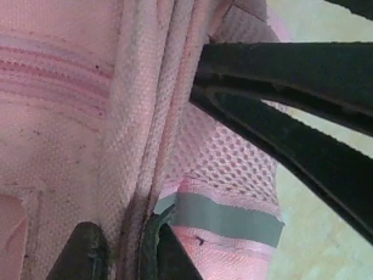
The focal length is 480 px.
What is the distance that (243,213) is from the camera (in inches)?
5.44

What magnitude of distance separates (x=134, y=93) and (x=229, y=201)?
5.1cm

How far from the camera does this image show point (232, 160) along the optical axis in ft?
0.449

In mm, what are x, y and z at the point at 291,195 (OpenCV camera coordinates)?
(61, 31, 296)

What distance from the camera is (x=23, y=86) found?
0.128 metres

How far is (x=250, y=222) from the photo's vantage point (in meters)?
0.139

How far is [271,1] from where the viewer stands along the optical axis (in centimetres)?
28.5

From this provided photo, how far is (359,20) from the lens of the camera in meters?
0.327

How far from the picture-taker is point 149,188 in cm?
9.6

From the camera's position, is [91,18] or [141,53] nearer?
[141,53]

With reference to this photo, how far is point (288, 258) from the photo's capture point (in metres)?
0.294

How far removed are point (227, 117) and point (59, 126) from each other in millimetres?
45

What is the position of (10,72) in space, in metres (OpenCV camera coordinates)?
(-0.049, -0.019, 0.127)

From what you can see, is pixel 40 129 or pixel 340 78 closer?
pixel 340 78

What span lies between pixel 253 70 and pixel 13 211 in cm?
8.1

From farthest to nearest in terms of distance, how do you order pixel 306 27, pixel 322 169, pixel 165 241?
pixel 306 27 → pixel 322 169 → pixel 165 241

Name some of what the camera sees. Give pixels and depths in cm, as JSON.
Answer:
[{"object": "grey reflective strip", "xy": [231, 218], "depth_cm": 13.6}]
